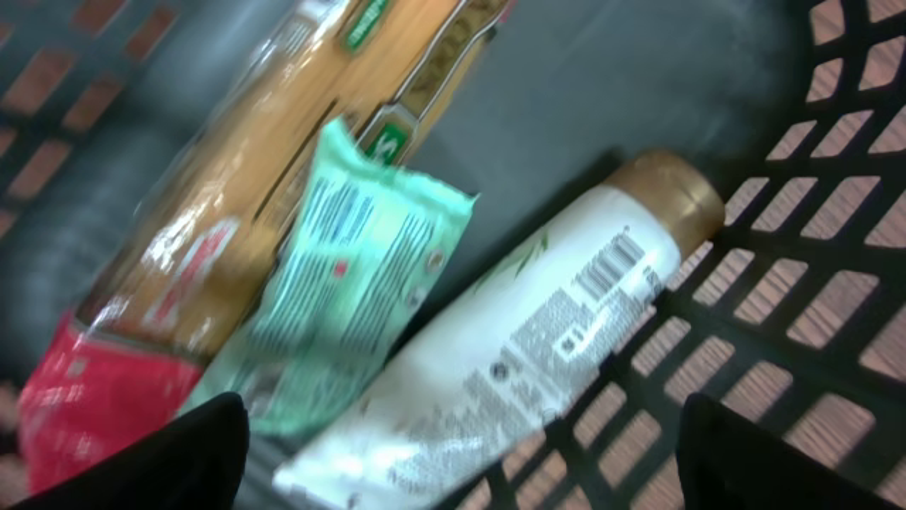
Q1. Which piece, left or right, would the teal pouch land in if the picture were sliced top to bottom at a point between the teal pouch and the gold cap near (658, 179)?
A1. left

Q2. If you scanned the image starting at its right edge, which would you reach last, the teal pouch or the gold cap near (658, 179)?
A2. the teal pouch

